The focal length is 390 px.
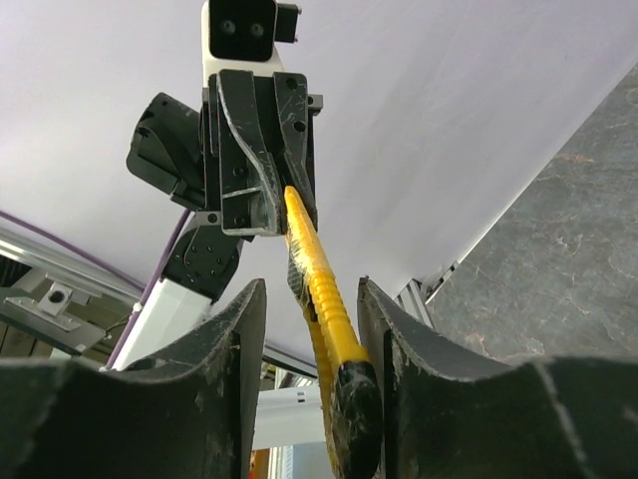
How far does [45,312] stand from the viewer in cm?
70.5

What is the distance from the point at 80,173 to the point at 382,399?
2.288 feet

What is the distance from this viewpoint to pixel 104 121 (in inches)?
23.65

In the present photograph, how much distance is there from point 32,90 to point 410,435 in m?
0.718

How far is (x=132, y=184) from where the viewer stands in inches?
25.69

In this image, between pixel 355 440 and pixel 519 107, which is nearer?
pixel 355 440

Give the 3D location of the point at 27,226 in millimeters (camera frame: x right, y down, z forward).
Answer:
(-515, -25, 685)

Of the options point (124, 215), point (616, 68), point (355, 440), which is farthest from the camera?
point (124, 215)

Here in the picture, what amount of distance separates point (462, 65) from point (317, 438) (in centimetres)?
55.0

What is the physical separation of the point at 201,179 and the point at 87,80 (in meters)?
0.394

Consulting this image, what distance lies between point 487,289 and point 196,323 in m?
0.413

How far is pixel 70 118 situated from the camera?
59.7 cm

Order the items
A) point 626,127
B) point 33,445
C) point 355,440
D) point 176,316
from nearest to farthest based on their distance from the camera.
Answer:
point 33,445, point 355,440, point 176,316, point 626,127

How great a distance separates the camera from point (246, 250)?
719mm

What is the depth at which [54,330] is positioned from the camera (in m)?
0.666

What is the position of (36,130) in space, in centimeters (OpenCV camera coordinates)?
(-44.1, -17.2, 60.5)

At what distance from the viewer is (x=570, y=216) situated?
49.4cm

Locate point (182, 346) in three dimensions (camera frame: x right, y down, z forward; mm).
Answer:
(-30, 24, 87)

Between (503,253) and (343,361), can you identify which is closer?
(343,361)

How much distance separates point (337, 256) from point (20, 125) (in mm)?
560

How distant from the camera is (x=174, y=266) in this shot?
1.114 ft

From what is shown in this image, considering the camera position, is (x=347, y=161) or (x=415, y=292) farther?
(x=415, y=292)

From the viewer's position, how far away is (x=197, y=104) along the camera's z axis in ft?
1.928
